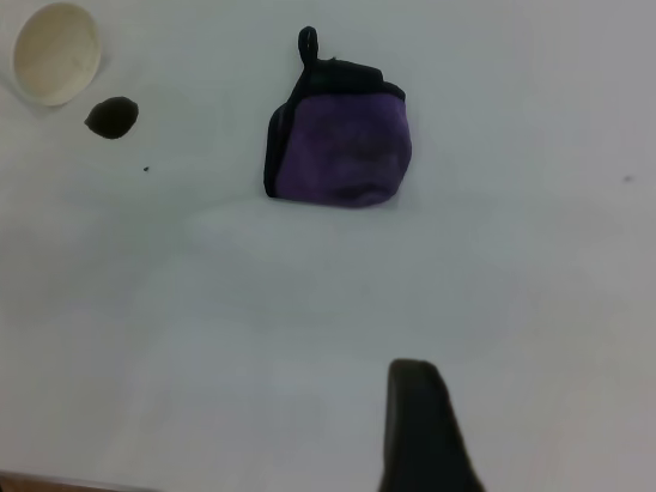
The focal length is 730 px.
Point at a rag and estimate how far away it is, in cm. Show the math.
Pixel: (344, 146)
Edge pixels: (277, 107), (411, 152)
Size in pixels = sqrt((411 - 277)**2 + (152 - 107)**2) = 141 px
Real size ~ 11.5 cm
Distance = focal length * real size / size in pixels = 730 * 11.5 / 141 = 59.5 cm
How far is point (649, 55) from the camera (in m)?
0.604
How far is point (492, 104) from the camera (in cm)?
59.1
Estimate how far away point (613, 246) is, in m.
0.520
